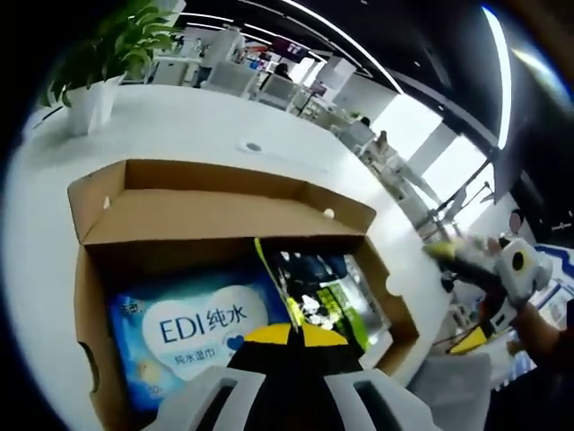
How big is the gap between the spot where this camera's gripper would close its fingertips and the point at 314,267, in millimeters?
61

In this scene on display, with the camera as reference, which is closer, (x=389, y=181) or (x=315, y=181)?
(x=315, y=181)

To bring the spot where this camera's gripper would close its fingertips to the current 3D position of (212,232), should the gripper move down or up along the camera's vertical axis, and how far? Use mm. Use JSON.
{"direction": "up", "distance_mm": 54}

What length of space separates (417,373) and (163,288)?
43.3cm

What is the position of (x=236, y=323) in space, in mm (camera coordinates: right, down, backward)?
(-50, 71, -139)

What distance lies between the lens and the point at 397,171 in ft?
12.543

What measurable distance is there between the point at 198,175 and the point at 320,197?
0.195 metres

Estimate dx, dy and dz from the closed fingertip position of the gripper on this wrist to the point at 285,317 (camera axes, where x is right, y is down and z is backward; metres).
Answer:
(-0.008, 0.023, -0.040)

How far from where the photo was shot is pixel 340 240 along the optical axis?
218mm

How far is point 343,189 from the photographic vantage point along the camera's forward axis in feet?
1.778

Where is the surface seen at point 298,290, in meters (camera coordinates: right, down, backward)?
(0.001, 0.043, -0.149)

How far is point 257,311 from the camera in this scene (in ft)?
0.507

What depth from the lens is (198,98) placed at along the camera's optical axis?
0.507 meters

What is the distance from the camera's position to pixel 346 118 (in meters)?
2.995

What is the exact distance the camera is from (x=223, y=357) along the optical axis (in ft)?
0.386

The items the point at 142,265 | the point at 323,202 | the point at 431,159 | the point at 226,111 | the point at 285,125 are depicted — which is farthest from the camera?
the point at 431,159

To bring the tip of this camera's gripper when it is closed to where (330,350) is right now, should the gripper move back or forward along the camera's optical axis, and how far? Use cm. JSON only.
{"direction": "back", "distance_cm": 4.7}

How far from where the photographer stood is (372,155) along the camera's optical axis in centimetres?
374.8

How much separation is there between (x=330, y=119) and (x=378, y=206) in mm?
3318

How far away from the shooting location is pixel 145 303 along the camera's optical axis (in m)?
0.111

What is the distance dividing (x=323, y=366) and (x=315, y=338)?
2.5 centimetres

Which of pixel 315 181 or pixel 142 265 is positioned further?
pixel 315 181

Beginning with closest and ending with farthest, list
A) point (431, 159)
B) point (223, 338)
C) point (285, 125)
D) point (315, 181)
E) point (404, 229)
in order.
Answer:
point (223, 338) < point (315, 181) < point (404, 229) < point (285, 125) < point (431, 159)

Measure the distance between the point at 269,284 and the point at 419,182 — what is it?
4.548 m

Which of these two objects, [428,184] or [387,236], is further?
[428,184]

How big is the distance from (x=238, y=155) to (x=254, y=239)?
0.306m

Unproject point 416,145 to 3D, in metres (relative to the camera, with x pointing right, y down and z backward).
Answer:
(2.847, -2.168, -3.496)
